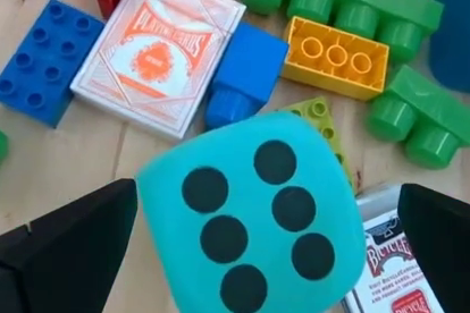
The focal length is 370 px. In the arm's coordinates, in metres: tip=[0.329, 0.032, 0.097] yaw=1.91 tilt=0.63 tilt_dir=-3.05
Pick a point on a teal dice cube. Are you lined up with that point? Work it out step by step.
Teal dice cube: at (251, 226)
Where the gripper would land if lowered vertically: (249, 202)
Offset right in the picture: about 0.001 m
Offset up in the picture: about -0.008 m
Picture right, in the arm's axes = (cos(yaw), sin(yaw)) = (cos(1.91), sin(1.91)) = (-0.333, 0.943)
Picture up, in the arm's axes = (-sin(yaw), cos(yaw)) = (-0.943, -0.333)
Move = offset right * picture right + offset up * picture up = 0.001 * (-0.333, 0.943) + (-0.008) * (-0.943, -0.333) = (0.007, 0.004) m
Target = tip + move = (0.329, 0.032) + (0.007, 0.004) = (0.336, 0.036) m
Distance to move = sqrt(0.007^2 + 0.004^2) = 0.008 m
Lined up (within 0.02 m)? 0.008 < 0.02, so yes
